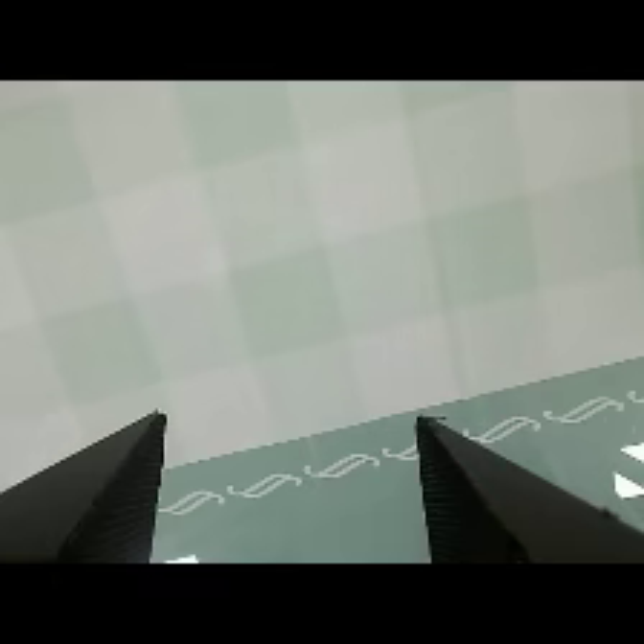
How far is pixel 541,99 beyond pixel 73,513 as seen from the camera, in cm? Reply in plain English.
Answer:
It's 17.1 cm farther away.
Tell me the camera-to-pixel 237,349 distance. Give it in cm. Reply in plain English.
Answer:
Approximately 28.2 cm.
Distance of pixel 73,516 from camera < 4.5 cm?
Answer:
nope
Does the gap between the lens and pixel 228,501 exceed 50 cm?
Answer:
nope
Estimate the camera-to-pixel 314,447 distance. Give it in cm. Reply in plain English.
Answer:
Maybe 29.7 cm.
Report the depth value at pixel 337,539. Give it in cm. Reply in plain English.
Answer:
About 31.2 cm from the camera.
